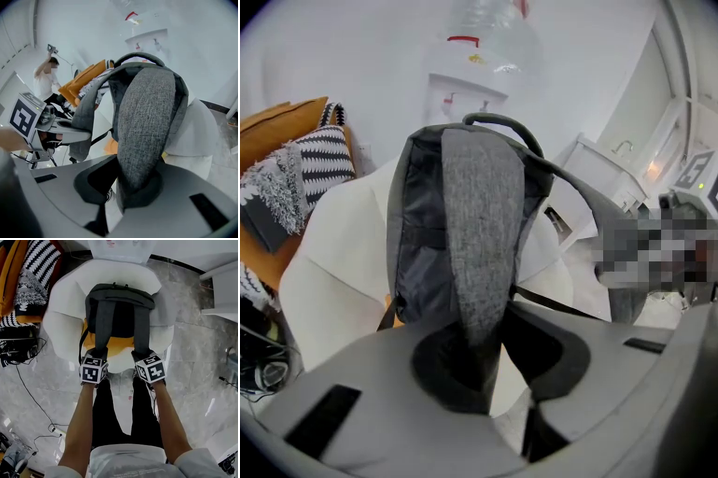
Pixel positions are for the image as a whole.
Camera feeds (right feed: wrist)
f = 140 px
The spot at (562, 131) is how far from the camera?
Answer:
roughly 69.1 centimeters
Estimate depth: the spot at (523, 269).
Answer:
roughly 47.7 centimeters
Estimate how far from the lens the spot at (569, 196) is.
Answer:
roughly 92.4 centimeters
